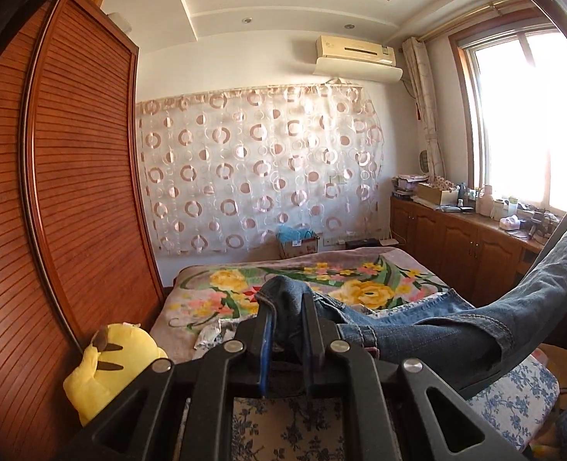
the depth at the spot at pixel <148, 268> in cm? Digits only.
110.5
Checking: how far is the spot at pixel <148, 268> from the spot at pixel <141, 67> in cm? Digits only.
198.6
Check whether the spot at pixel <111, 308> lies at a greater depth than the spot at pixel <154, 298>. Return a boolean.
False
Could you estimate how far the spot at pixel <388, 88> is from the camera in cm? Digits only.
196.9
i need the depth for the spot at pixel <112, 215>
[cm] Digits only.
79.9
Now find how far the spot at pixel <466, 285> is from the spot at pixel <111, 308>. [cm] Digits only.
208.0
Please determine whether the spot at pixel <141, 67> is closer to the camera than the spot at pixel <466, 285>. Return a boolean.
False
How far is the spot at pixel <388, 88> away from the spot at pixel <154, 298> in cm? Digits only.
269.9
